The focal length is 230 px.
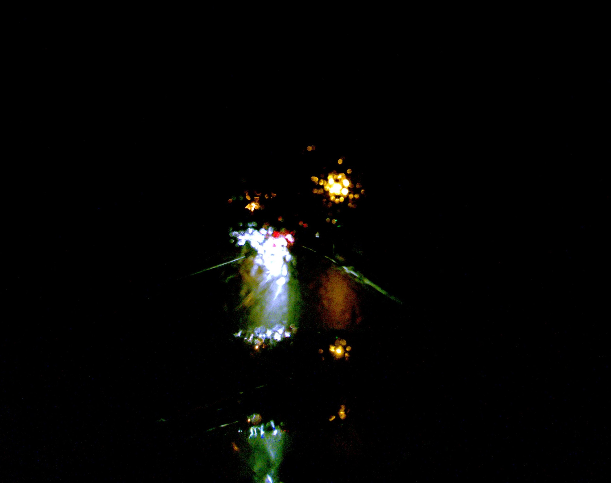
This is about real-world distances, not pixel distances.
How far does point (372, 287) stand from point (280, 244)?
21856mm

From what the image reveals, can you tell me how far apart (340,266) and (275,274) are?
4.61m

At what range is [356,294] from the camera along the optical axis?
6430 millimetres

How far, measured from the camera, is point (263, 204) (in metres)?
26.3

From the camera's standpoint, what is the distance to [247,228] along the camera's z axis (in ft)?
86.0

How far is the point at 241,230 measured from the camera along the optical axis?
2595 cm

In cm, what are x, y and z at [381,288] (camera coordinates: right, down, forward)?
(217, 146, 698)

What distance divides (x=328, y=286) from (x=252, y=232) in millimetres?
20295

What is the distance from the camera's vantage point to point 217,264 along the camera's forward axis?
14.6m

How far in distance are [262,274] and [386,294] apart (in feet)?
18.6

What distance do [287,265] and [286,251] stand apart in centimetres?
1492

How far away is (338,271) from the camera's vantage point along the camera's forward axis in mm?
11246

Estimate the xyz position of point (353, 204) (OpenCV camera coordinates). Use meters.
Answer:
(6.84, -5.46, 35.76)

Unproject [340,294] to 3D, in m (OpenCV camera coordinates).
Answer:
(0.83, 1.47, 6.28)

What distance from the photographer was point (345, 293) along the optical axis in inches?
254

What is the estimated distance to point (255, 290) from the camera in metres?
7.03

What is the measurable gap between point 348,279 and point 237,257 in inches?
518

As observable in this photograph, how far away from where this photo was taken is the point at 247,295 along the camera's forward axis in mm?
6541
